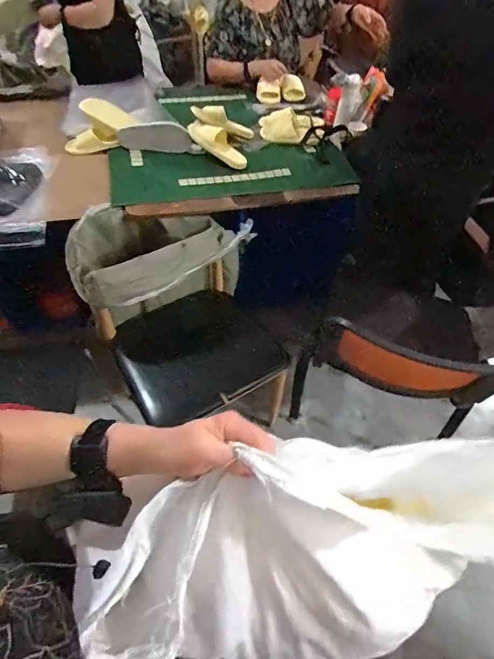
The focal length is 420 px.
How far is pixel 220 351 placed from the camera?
5.255 feet

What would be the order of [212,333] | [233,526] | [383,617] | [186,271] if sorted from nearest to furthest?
[233,526] → [383,617] → [186,271] → [212,333]

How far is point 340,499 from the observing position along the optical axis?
0.360 meters

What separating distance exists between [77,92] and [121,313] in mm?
1015

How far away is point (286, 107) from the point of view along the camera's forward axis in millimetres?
1952

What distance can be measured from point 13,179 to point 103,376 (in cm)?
73.7

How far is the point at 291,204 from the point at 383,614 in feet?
4.604

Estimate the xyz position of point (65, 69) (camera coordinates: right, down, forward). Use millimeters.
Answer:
(-955, -1368, 2215)

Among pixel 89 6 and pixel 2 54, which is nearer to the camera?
pixel 89 6

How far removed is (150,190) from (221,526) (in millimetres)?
1607

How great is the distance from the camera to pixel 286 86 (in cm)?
219.5

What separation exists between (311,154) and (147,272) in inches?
38.81

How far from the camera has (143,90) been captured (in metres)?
2.005

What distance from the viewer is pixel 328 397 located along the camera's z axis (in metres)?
1.924

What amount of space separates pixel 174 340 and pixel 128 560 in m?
1.226

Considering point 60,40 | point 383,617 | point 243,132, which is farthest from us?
point 60,40

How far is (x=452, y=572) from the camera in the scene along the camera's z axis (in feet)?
1.832

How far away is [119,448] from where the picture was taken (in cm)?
42.0

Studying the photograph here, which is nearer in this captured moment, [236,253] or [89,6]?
[236,253]

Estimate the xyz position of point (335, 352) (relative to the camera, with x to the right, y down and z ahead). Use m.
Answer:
(0.307, 0.081, 1.461)

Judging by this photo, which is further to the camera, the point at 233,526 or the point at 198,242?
the point at 198,242

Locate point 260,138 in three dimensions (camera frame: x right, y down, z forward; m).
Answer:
(0.057, -0.832, 1.837)

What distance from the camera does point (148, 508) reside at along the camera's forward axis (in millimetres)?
396
